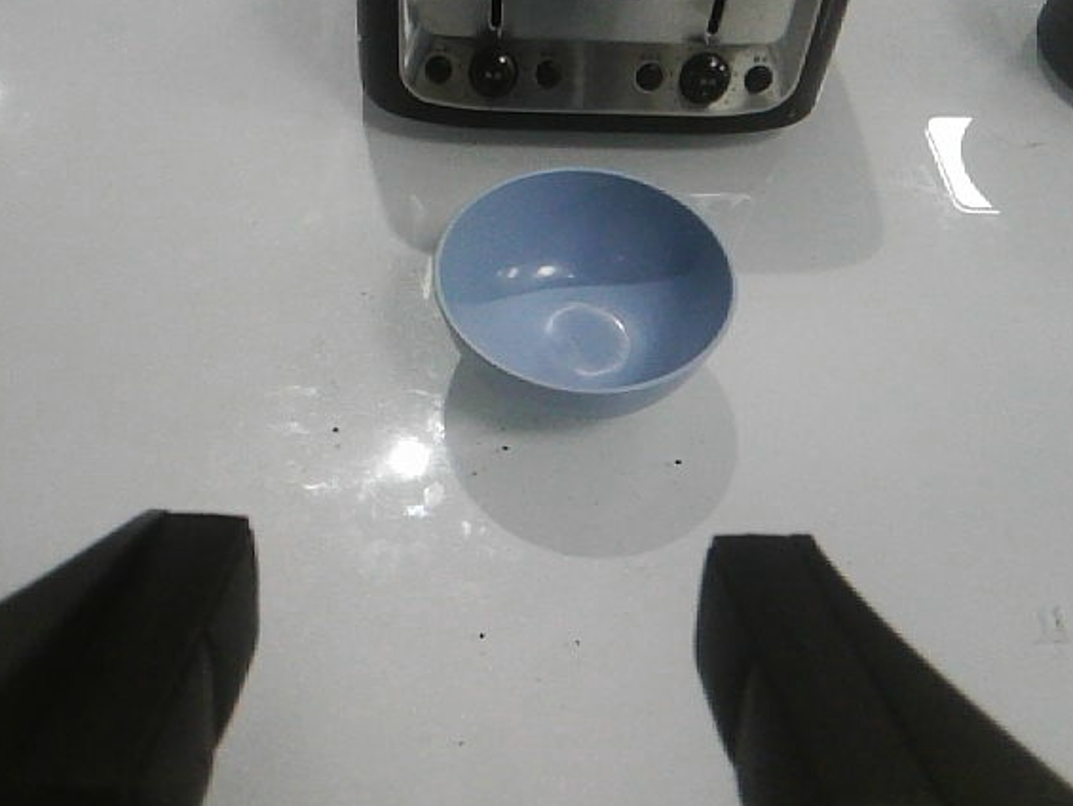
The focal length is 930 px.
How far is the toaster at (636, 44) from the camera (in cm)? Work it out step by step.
Actual span ≈ 25.5 cm
Endpoints: (359, 44), (832, 44)
Span in pixels = 832 − 359 = 473 px
Distance = focal length × actual span / span in pixels = 930 × 25.5 / 473 = 50.1 cm
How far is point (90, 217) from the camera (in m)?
0.51
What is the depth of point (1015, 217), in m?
0.52
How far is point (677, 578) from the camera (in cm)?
39.1
